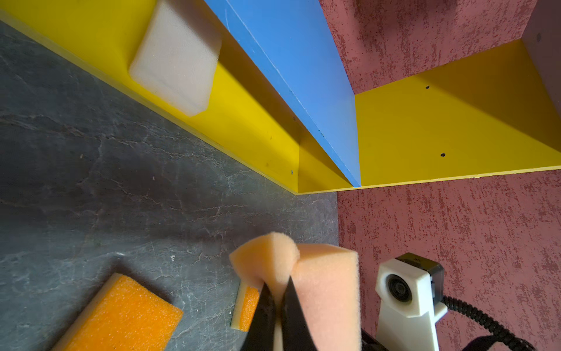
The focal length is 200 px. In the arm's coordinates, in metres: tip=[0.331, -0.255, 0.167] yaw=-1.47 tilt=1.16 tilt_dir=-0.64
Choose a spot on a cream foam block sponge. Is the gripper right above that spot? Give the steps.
Cream foam block sponge: at (176, 59)
Going straight down, the gripper lands at: (277, 288)
Offset right in the picture: about -0.006 m
Offset up in the picture: about 0.182 m
Picture right, in the arm's axes = (cos(yaw), sin(yaw)) = (cos(-1.47), sin(-1.47)) = (0.101, -0.995)
Picture up, in the arm's axes = (-sin(yaw), cos(yaw)) = (0.995, 0.101)
Move = offset right * picture right + offset up * picture up = -0.006 * (0.101, -0.995) + 0.182 * (0.995, 0.101) = (0.180, 0.024) m
Goal = tip + move = (0.331, -0.255) + (0.180, 0.024) = (0.511, -0.231) m
Distance to move = sqrt(0.180^2 + 0.024^2) = 0.182 m
Lined up (within 0.02 m)? 0.182 >= 0.02, so no
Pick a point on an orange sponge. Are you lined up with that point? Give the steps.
Orange sponge: at (127, 319)
Going straight down, the gripper lands at: (277, 288)
Offset right in the picture: about -0.001 m
Offset up in the picture: about -0.036 m
Picture right, in the arm's axes = (cos(yaw), sin(yaw)) = (cos(-1.47), sin(-1.47)) = (0.101, -0.995)
Picture up, in the arm's axes = (-sin(yaw), cos(yaw)) = (0.995, 0.101)
Move = offset right * picture right + offset up * picture up = -0.001 * (0.101, -0.995) + (-0.036) * (0.995, 0.101) = (-0.036, -0.003) m
Goal = tip + move = (0.331, -0.255) + (-0.036, -0.003) = (0.295, -0.258) m
Distance to move = sqrt((-0.036)^2 + (-0.003)^2) = 0.036 m
Lined up (within 0.02 m)? 0.036 >= 0.02, so no
